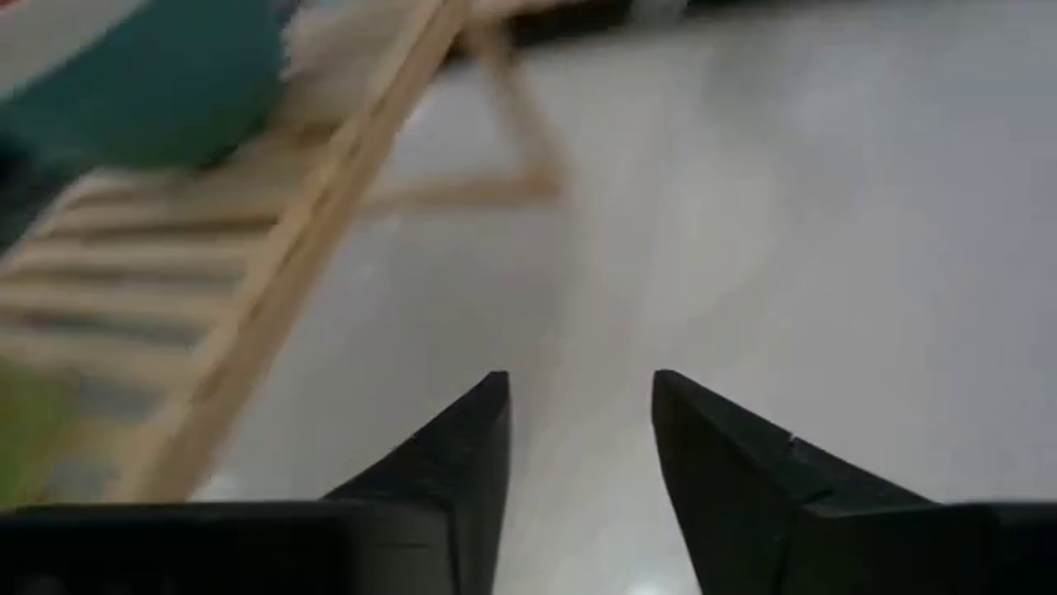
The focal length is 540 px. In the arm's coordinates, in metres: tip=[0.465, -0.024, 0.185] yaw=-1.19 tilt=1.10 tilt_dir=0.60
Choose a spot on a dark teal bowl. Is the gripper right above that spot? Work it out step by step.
Dark teal bowl: at (162, 93)
Spot straight below the gripper: (716, 592)
Offset right in the picture ≈ -0.164 m
Offset up in the picture ≈ 0.159 m
Picture right, in the arm's axes = (cos(yaw), sin(yaw)) = (cos(-1.19), sin(-1.19)) = (0.372, -0.928)
Picture up, in the arm's axes = (-sin(yaw), cos(yaw)) = (0.928, 0.372)
Move = offset right × picture right + offset up × picture up = -0.164 × (0.372, -0.928) + 0.159 × (0.928, 0.372) = (0.087, 0.211) m
New position = tip + move = (0.465, -0.024) + (0.087, 0.211) = (0.552, 0.187) m
Length of the move = √(0.087² + 0.211²) = 0.228 m
Lined up (within 0.02 m)? 0.228 ≥ 0.02, so no
